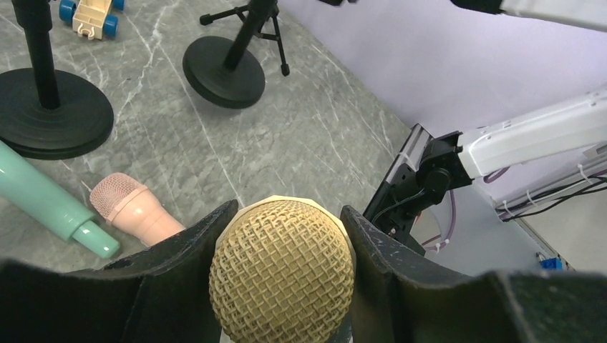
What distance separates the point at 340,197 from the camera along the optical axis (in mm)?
498

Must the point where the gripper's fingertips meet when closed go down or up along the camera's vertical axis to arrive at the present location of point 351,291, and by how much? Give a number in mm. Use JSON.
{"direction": "down", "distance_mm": 19}

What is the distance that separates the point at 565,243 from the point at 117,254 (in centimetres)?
103.7

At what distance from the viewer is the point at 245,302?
0.284 ft

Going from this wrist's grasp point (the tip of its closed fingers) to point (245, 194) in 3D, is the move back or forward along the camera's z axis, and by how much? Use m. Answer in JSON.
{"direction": "forward", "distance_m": 0.259}

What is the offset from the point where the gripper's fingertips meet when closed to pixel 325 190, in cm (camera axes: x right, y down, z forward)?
(4.2, 0.9, 33.9)

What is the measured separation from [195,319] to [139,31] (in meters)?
0.502

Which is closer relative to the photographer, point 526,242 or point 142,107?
point 142,107

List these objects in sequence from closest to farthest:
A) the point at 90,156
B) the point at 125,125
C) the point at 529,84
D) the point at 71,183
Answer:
1. the point at 71,183
2. the point at 90,156
3. the point at 125,125
4. the point at 529,84

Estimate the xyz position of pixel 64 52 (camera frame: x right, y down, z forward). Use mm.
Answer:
(-297, -151, 381)

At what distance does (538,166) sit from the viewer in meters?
0.678

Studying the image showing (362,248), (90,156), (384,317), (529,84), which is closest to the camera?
(384,317)

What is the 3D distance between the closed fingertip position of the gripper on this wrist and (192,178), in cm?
26.7

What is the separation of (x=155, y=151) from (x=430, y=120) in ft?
2.074

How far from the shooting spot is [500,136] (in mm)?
407

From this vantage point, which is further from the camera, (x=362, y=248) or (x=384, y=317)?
(x=362, y=248)

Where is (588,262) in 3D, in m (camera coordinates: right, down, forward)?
(0.765, 0.240, 0.821)

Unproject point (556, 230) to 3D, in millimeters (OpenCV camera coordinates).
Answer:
(678, 152, 815)

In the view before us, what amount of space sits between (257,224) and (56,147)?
31.7 centimetres

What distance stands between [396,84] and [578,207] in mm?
554

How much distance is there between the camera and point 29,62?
35.2 cm

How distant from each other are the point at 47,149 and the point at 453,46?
0.710m

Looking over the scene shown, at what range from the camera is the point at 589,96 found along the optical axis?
1.158 ft

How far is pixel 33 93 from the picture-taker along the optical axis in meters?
0.318

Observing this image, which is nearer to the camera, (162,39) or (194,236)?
(194,236)

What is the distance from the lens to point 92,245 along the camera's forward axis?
27.4 cm

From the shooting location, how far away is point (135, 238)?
313mm
